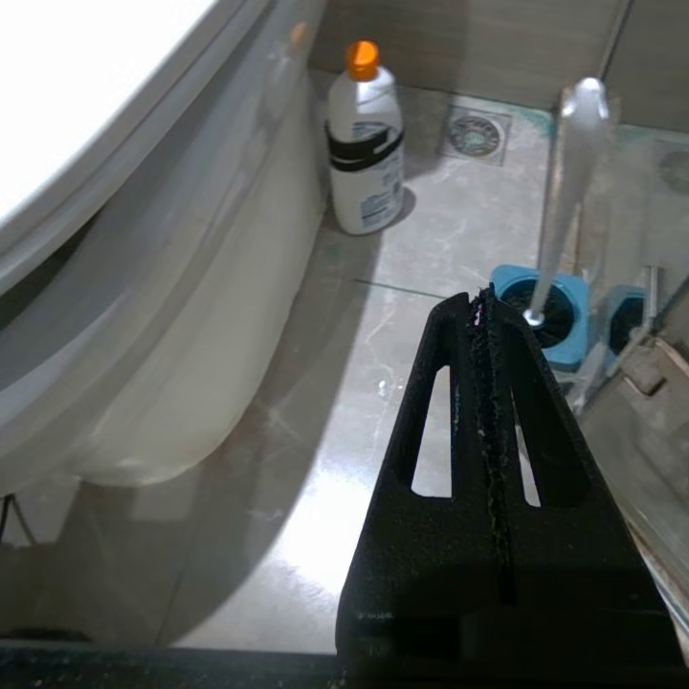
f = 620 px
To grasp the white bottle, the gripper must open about 0.086 m.
